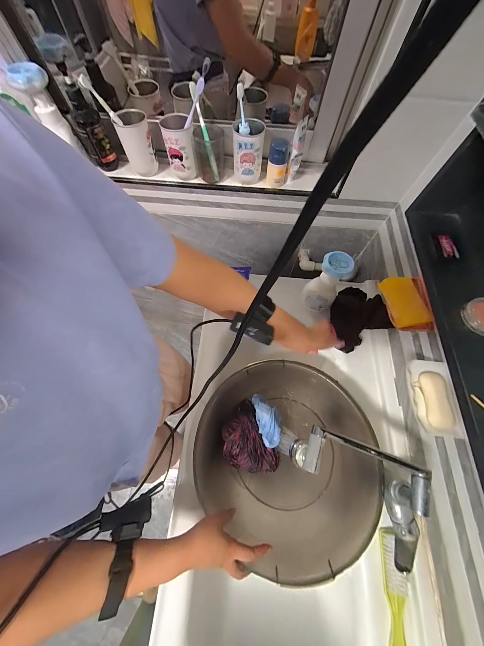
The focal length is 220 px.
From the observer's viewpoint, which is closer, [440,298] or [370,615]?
[440,298]

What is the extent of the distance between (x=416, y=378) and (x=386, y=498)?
0.236 meters

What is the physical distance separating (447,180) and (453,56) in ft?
0.628

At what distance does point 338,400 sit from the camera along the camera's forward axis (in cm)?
50.4

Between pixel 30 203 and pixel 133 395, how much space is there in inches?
9.64

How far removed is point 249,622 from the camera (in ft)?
1.505

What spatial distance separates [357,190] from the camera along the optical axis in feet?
2.275

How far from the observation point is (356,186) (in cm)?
68.2

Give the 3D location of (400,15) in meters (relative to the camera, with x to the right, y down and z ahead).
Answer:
(0.268, -0.518, 0.371)

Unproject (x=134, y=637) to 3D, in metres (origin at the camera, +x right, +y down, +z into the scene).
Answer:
(-0.323, 0.939, 0.659)

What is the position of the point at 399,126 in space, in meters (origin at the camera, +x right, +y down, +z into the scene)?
(0.357, -0.445, 0.500)

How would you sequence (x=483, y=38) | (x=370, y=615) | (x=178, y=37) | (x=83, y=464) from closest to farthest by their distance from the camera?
1. (x=83, y=464)
2. (x=483, y=38)
3. (x=370, y=615)
4. (x=178, y=37)

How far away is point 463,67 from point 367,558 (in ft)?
3.190

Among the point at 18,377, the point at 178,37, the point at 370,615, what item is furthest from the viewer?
the point at 178,37

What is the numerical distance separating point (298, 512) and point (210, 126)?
0.959m

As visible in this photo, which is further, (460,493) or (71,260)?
(460,493)

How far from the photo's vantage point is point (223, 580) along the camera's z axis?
20.84 inches

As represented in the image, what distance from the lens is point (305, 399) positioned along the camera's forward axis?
0.603 metres

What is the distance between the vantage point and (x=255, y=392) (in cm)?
61.7

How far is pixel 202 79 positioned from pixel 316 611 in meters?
1.153

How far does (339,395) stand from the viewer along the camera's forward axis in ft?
1.592

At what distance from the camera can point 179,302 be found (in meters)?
1.233

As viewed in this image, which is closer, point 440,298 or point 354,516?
point 440,298
